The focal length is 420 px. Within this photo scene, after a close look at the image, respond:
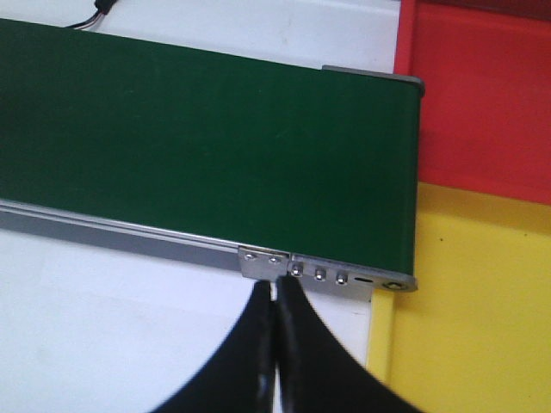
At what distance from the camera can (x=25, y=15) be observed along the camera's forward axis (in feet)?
1.44

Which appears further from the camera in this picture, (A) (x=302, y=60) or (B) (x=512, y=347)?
(A) (x=302, y=60)

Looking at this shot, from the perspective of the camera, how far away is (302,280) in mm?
329

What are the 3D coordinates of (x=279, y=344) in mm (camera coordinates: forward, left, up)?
(90, -1, -31)

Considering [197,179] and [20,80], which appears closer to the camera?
[197,179]

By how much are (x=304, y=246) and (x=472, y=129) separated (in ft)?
0.72

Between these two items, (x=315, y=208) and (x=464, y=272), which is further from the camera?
(x=464, y=272)

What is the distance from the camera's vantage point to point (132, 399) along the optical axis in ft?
0.96

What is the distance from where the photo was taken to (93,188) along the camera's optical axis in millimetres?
282

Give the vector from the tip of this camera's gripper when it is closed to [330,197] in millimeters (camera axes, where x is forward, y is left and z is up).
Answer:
(166, -35, 31)

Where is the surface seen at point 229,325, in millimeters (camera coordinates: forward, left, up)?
(315, 32, -96)

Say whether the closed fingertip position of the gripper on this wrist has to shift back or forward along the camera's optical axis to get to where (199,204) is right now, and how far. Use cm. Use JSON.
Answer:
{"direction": "forward", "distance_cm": 16.2}

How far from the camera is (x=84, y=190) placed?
0.921 feet

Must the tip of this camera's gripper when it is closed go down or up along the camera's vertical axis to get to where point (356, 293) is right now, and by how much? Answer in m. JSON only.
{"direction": "down", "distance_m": 0.042}

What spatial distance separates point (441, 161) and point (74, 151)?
0.29 meters

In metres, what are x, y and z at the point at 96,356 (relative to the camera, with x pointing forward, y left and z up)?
(0.304, 0.125, -0.114)

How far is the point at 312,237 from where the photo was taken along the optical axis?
0.887 feet

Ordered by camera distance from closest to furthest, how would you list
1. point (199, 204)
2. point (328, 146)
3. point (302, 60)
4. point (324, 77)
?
1. point (199, 204)
2. point (328, 146)
3. point (324, 77)
4. point (302, 60)

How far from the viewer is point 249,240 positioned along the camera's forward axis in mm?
269

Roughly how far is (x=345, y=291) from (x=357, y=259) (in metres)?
0.07

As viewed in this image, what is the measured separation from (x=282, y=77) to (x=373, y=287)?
0.17 metres

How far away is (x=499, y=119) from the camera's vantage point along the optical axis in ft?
1.28

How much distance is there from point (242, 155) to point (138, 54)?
121 mm

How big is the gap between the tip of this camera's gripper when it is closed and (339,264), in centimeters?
15.1

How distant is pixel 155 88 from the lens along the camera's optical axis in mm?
317

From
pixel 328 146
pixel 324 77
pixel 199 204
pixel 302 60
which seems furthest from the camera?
pixel 302 60
